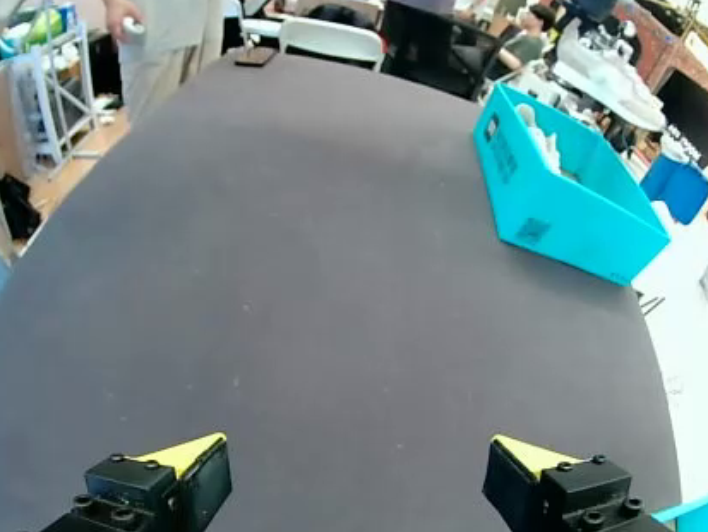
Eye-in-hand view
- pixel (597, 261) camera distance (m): 0.509
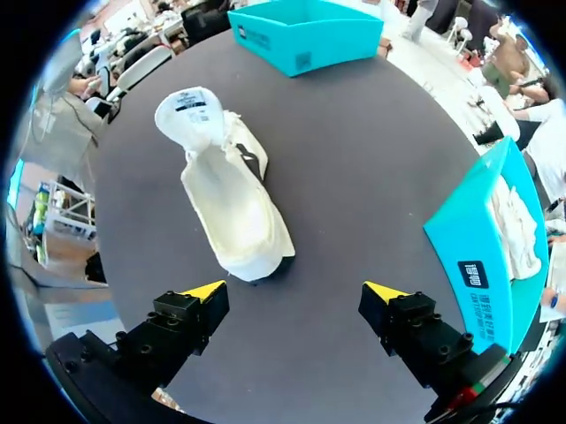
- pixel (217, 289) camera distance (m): 0.094
